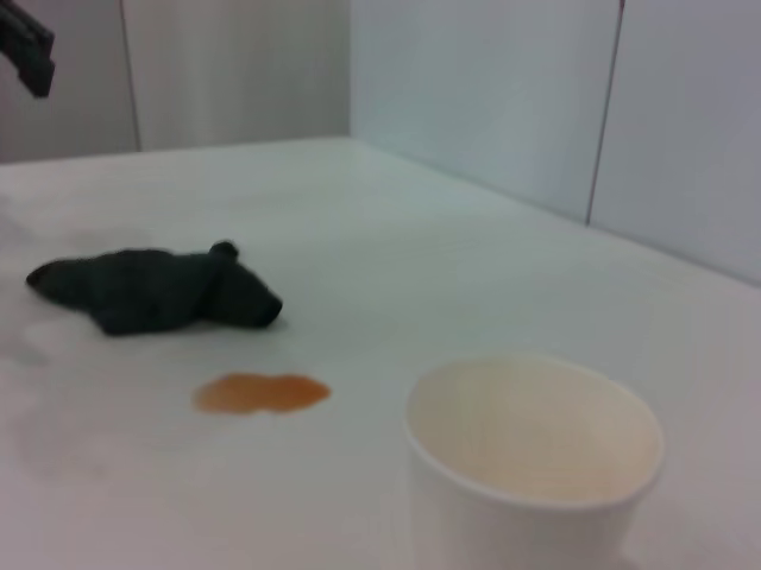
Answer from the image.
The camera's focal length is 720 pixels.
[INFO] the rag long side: 135 mm.
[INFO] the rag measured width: 48 mm.
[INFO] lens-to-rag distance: 389 mm.
